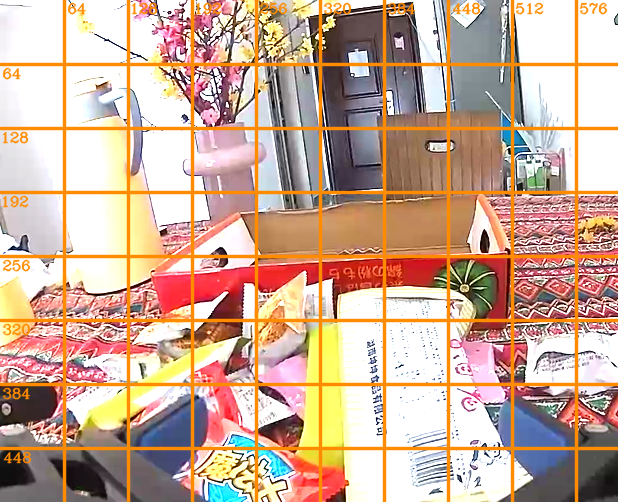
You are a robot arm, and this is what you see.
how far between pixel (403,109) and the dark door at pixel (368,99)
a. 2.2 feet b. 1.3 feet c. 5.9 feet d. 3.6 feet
b
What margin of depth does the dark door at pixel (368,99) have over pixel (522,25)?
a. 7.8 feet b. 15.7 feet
a
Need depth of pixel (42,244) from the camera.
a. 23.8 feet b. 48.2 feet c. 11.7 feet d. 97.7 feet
c
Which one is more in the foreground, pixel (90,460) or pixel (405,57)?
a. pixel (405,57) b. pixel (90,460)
b
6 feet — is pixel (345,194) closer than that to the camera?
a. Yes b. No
b
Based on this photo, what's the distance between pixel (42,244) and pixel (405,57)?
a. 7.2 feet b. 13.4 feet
b
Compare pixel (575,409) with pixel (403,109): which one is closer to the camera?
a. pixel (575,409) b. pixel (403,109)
a
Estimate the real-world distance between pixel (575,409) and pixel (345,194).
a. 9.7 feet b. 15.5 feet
b
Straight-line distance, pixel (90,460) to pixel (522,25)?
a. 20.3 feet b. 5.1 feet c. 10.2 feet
c
